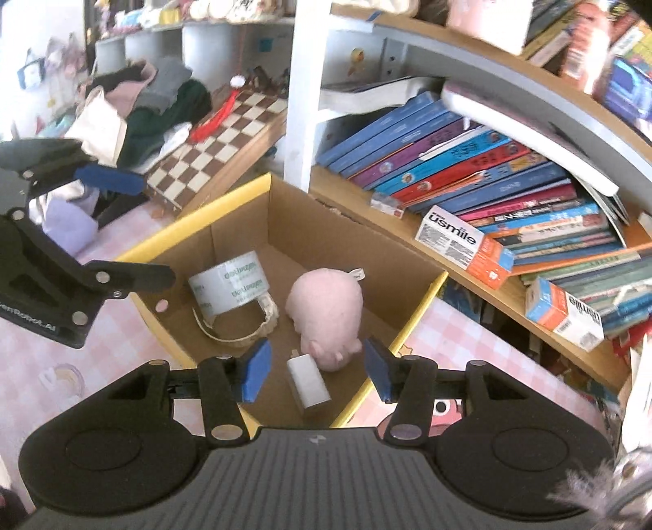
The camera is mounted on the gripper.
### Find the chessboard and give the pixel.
[220, 143]

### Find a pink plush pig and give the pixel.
[326, 310]

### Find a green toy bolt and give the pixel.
can't see any green toy bolt

